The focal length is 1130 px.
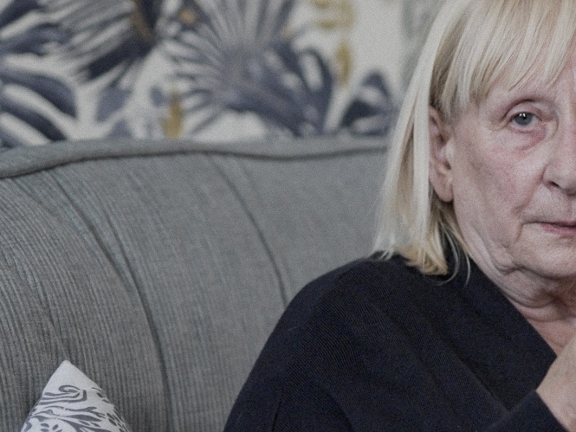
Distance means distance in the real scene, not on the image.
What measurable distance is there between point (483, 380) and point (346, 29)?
1.12 meters

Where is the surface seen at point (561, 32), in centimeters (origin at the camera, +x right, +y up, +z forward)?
(25, 17, 102)

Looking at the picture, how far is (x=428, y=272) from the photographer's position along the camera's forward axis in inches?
43.3

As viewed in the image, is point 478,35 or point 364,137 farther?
point 364,137

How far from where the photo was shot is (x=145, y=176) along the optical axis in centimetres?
130

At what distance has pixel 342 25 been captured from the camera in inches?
79.1

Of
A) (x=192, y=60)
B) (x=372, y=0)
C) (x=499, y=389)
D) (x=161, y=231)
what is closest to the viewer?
(x=499, y=389)

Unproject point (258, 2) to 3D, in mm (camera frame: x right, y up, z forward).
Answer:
(-48, 350, 1847)

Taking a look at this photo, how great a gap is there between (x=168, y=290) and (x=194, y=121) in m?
0.61

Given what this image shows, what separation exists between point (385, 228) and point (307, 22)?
826 millimetres

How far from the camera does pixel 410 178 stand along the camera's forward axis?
46.9 inches

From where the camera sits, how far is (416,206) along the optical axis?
1163 millimetres

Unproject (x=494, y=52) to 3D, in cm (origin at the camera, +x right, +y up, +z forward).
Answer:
(19, 15, 104)

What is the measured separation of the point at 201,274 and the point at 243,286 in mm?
64

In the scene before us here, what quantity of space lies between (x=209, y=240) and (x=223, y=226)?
0.04m

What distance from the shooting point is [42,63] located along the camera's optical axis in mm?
1515

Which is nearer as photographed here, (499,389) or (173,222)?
(499,389)

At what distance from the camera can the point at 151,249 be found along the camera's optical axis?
3.97 feet

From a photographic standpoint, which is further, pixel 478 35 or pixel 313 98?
pixel 313 98

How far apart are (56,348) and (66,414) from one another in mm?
111

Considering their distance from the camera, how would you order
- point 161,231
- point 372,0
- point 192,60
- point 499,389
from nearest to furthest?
point 499,389, point 161,231, point 192,60, point 372,0

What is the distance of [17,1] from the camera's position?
1.48 meters

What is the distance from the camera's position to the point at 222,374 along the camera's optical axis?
1216mm
